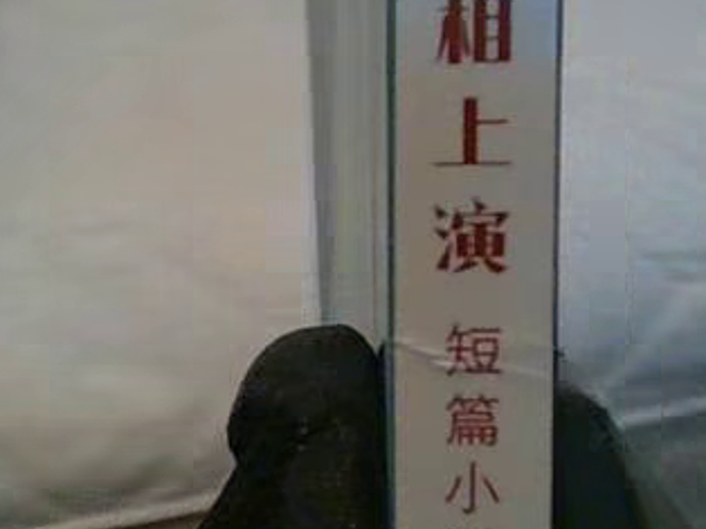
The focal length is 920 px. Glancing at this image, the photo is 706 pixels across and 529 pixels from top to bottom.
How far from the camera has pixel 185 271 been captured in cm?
42.4

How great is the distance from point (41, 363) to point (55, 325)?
19mm

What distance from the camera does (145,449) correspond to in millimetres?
391

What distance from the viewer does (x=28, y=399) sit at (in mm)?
390

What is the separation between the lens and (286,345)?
0.091 meters

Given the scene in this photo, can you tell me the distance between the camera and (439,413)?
0.061 metres

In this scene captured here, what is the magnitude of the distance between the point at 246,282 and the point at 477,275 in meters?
0.362

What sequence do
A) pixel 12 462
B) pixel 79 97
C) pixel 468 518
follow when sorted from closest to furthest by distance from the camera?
pixel 468 518, pixel 12 462, pixel 79 97

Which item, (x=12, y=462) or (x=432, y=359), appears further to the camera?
(x=12, y=462)

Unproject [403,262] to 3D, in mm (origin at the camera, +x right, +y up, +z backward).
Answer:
(3, 0, -63)

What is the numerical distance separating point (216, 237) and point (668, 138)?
22.8 centimetres

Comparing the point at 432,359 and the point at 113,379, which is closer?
the point at 432,359

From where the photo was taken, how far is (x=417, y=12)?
2.49 inches

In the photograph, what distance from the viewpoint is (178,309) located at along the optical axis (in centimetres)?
41.3

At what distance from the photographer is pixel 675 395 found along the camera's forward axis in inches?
16.73

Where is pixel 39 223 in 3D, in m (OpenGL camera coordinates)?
(-0.151, 0.019, -0.445)

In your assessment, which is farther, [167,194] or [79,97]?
[79,97]

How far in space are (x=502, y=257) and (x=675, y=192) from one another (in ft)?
1.332

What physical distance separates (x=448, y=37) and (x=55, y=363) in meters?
0.367

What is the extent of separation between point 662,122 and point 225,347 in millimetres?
247

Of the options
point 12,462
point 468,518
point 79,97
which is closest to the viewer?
point 468,518

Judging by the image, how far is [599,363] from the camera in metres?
0.414

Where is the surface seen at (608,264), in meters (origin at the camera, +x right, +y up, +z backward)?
(0.116, -0.001, -0.421)
